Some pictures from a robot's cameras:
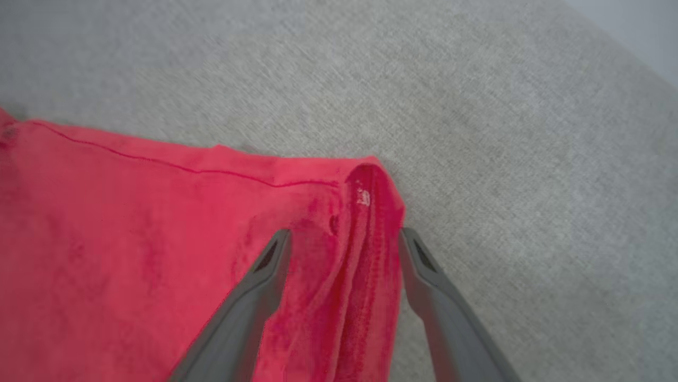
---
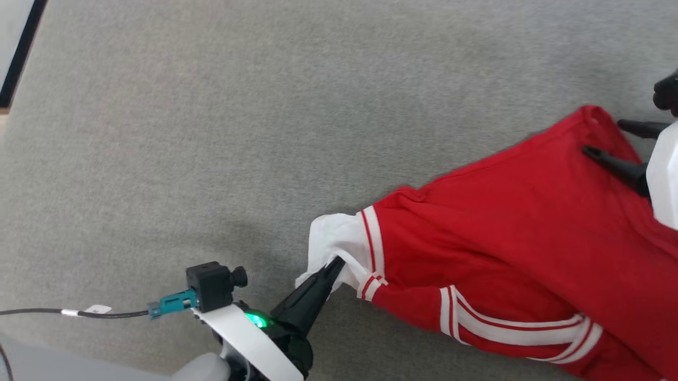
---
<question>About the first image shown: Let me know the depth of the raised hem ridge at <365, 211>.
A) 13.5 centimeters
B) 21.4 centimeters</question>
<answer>A) 13.5 centimeters</answer>
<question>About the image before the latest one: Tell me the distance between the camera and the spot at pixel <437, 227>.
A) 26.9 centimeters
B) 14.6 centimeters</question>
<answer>B) 14.6 centimeters</answer>
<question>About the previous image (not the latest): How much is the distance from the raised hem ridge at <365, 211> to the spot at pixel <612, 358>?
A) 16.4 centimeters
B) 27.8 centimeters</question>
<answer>A) 16.4 centimeters</answer>
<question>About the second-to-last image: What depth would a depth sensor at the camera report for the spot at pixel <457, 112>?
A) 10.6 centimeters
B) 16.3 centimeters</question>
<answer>B) 16.3 centimeters</answer>
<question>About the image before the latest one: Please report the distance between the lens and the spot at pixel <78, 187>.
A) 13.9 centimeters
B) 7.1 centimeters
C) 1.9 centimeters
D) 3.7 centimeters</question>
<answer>A) 13.9 centimeters</answer>
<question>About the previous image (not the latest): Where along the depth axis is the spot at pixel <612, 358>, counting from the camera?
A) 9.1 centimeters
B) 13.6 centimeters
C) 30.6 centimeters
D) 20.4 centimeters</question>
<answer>B) 13.6 centimeters</answer>
